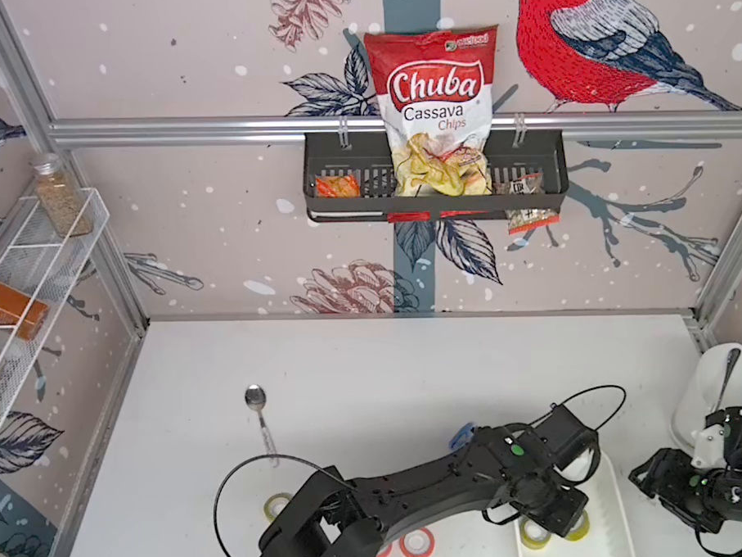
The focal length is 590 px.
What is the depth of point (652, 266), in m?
1.212
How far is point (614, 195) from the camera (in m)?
1.096
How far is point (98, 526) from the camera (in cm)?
96.2
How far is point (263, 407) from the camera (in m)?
1.084
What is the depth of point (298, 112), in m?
0.959
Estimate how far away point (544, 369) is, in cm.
115.4
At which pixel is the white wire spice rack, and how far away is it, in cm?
(11, 298), 74.2 cm
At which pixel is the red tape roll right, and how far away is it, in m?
(420, 545), 0.910 m
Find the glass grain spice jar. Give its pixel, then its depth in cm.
(69, 210), 86.7 cm
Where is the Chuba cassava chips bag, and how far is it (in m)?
(434, 86), 0.818 m
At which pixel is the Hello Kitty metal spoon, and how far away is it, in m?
(255, 395), 1.092 m
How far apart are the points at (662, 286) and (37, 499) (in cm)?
121.8
